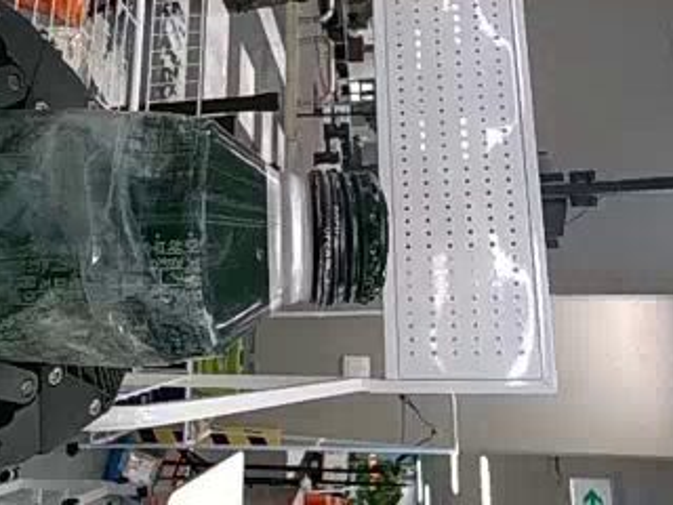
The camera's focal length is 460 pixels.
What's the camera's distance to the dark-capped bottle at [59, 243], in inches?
3.3in
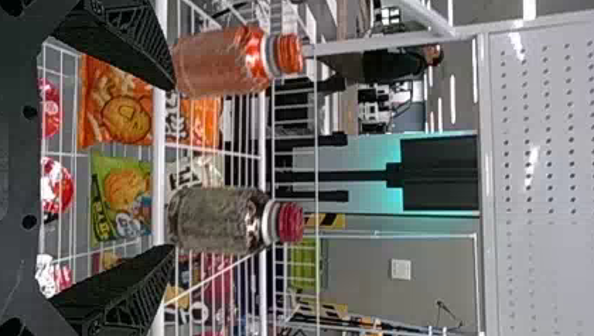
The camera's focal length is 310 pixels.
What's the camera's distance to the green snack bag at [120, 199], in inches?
19.4in
